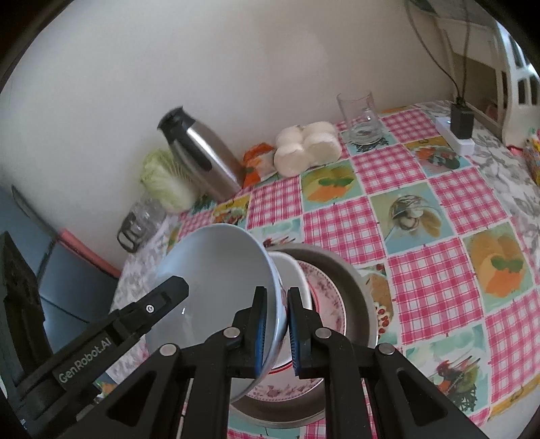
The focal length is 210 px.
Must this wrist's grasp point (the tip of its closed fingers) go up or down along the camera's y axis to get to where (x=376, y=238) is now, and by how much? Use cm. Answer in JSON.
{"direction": "up", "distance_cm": 3.5}

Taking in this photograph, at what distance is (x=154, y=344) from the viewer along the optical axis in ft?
0.400

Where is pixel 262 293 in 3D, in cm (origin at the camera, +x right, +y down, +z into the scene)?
(-0.6, 2.9, 10.3)

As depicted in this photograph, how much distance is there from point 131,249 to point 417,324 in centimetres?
83.4

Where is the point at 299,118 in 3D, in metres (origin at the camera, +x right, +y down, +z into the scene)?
(0.075, -0.348, 0.527)

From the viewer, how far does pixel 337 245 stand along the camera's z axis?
12.21 inches

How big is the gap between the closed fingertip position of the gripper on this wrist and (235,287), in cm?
2.9

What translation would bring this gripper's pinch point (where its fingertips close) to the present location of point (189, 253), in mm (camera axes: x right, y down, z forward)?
(-67, -24, 23)

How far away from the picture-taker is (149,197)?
64.3 centimetres

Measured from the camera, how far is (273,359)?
89 millimetres

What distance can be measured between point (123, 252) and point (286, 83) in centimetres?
138.4

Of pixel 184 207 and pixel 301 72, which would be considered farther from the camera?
pixel 184 207

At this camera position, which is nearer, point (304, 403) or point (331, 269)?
point (304, 403)

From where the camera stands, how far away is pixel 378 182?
33.0 cm

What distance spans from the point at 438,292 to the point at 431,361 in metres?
0.088

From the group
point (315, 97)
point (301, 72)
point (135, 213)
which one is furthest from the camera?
point (135, 213)

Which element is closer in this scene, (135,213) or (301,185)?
(301,185)

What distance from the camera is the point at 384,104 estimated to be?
17.72 inches

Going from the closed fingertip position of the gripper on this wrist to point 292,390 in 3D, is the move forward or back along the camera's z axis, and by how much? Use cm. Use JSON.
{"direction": "forward", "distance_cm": 5.1}

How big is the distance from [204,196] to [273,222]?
32.0 centimetres

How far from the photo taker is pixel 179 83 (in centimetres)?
42.4

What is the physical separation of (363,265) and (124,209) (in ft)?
3.468

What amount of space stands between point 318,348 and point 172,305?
97 millimetres

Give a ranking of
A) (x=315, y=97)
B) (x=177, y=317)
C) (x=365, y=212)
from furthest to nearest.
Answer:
(x=315, y=97) → (x=365, y=212) → (x=177, y=317)

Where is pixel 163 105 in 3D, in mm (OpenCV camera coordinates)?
(-339, -407, 473)

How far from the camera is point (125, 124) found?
499 millimetres

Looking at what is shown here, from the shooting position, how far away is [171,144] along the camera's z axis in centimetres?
41.9
